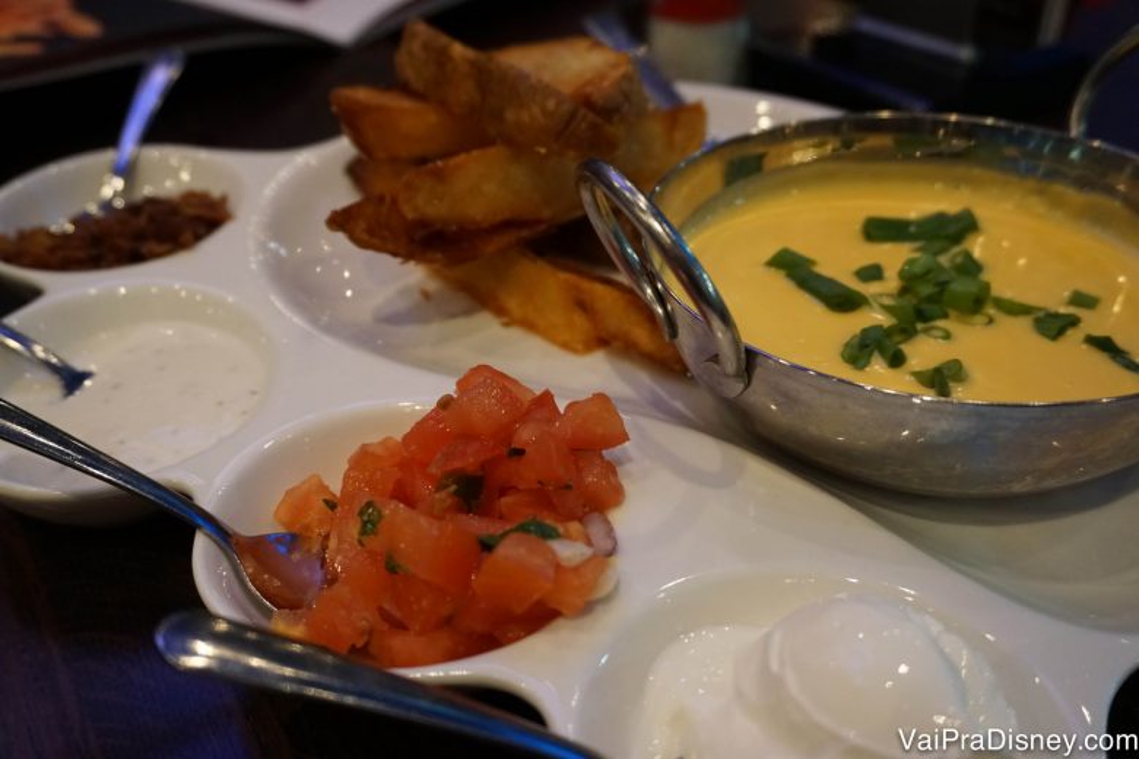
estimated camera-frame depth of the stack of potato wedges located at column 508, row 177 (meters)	0.331
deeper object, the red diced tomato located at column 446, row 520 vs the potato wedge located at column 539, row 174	potato wedge
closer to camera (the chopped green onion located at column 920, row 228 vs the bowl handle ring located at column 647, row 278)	bowl handle ring
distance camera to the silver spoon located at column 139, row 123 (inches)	16.9
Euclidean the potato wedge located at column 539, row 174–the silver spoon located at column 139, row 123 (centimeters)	16.6
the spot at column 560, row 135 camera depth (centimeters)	32.4
